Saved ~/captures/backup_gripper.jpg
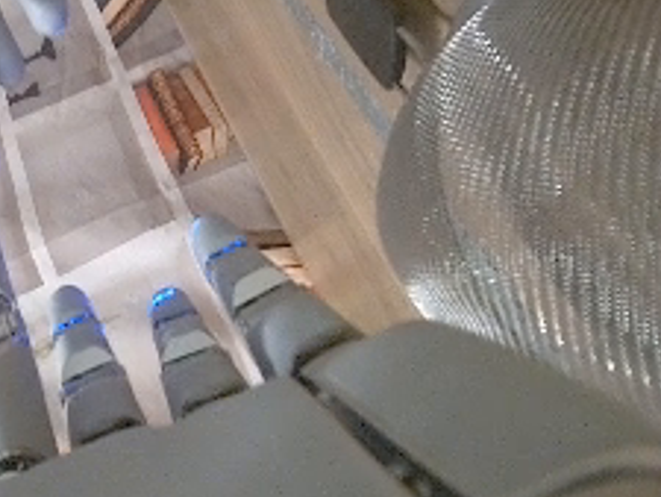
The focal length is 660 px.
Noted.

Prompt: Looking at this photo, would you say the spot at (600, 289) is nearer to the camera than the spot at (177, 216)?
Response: Yes.

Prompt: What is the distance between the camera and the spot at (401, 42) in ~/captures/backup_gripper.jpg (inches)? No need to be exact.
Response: 11

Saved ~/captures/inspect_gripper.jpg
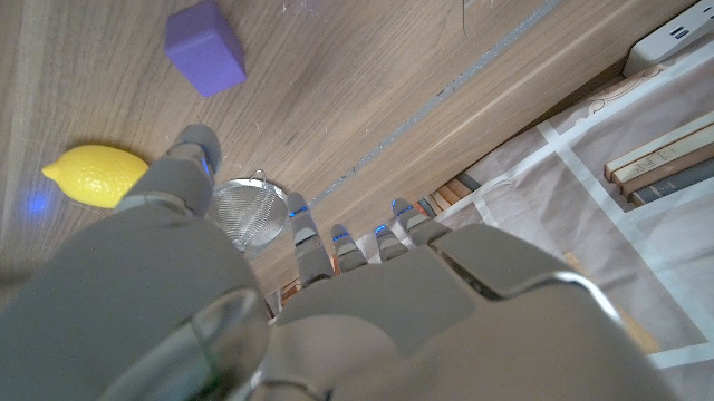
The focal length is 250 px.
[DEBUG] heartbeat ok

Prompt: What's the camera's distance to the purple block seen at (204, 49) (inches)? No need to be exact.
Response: 7

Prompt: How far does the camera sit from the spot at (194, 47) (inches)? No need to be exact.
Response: 7

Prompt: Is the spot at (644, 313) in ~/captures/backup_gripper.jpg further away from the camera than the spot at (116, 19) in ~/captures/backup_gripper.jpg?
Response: No.

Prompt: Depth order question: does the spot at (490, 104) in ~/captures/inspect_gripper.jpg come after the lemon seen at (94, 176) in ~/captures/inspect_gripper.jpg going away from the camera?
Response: Yes.

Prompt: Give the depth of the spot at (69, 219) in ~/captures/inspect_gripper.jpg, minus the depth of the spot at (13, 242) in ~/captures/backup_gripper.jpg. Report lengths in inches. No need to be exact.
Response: -11

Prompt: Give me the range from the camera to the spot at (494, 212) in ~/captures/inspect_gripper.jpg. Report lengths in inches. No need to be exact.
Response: 19

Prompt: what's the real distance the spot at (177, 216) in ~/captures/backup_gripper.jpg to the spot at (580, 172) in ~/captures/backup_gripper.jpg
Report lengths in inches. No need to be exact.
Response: 20

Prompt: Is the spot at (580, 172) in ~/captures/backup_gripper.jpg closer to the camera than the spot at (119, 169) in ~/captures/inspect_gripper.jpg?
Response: Yes.

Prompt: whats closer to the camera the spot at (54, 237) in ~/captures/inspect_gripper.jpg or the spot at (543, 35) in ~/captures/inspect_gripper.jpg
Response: spot at (543, 35) in ~/captures/inspect_gripper.jpg

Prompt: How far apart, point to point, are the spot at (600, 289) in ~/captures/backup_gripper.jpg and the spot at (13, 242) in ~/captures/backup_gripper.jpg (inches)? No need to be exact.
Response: 23

